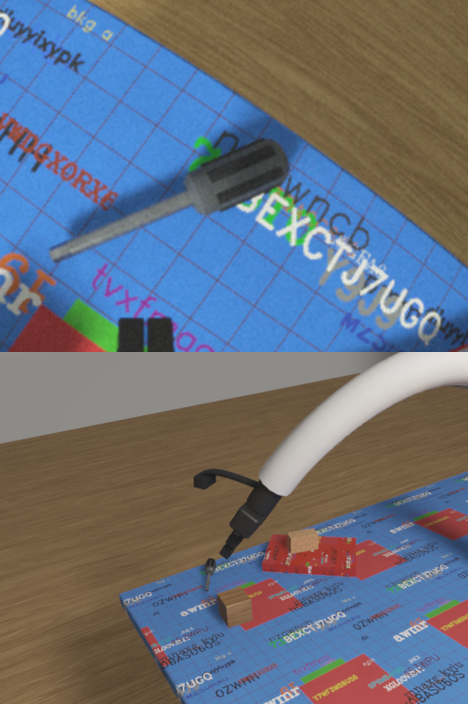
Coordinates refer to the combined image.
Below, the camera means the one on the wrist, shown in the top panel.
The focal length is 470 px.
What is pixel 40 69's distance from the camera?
22.5 centimetres

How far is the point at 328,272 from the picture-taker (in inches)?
9.10

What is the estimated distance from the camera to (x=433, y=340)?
235 millimetres

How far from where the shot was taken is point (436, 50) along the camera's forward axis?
3.190 feet

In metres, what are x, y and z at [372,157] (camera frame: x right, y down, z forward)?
(0.278, -0.037, 0.914)

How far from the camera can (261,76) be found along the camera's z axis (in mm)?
904

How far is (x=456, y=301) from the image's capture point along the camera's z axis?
0.24 m

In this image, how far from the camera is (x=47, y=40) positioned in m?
0.23

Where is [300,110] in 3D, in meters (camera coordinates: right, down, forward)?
(0.132, -0.125, 0.906)

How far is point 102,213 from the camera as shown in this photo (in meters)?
0.22

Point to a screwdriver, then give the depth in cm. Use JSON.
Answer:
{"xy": [203, 193], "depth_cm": 20.5}
